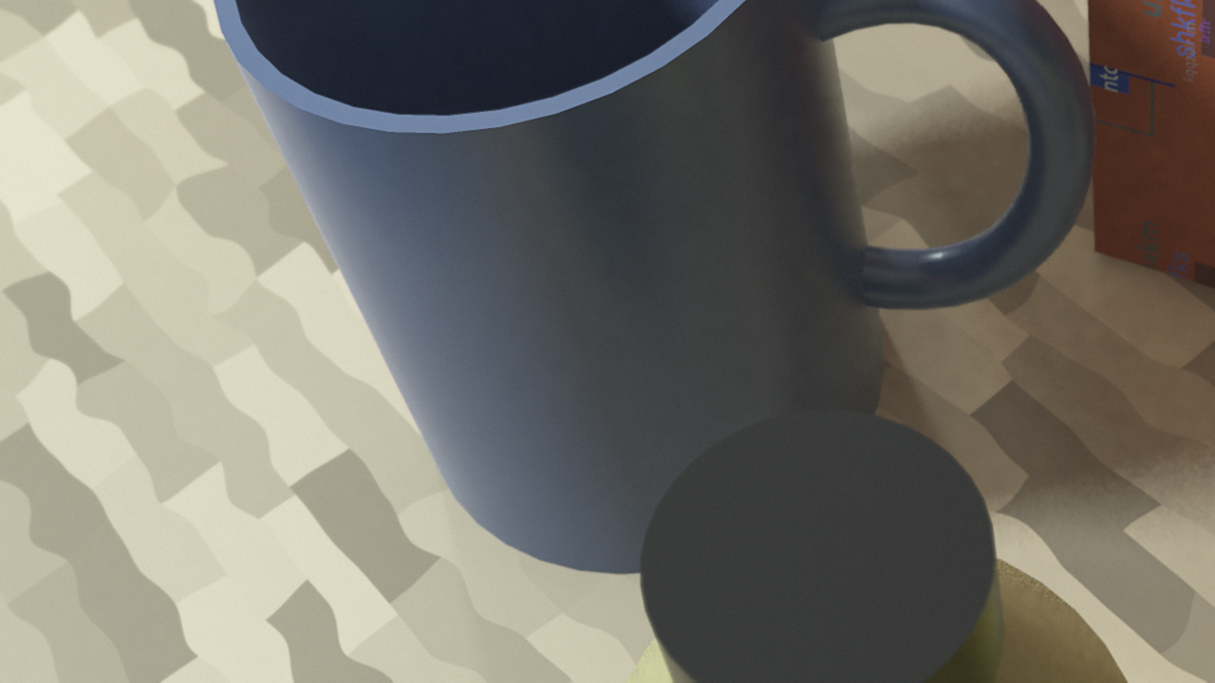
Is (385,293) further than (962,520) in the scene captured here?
Yes

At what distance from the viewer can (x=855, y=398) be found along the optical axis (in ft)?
1.057

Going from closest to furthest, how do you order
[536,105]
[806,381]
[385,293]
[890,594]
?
[890,594]
[536,105]
[385,293]
[806,381]

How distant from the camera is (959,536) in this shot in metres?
0.162

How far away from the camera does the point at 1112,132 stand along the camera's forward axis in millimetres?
318

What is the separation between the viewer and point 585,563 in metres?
0.325

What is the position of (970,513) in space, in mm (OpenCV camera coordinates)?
(30, 14, 163)

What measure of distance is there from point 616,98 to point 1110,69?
10.2 centimetres

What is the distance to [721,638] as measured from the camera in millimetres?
161

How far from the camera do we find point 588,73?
345 mm

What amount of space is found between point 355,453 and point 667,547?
19.2 cm

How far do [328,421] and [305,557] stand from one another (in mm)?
29

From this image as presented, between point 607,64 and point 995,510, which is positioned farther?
point 607,64

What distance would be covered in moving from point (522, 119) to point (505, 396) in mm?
59

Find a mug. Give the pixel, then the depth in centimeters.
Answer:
(626, 225), 25.9 centimeters

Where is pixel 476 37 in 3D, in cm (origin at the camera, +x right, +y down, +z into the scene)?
(-2.2, -5.2, 33.1)

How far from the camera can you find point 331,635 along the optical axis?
33.0 cm

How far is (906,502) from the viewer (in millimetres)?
165
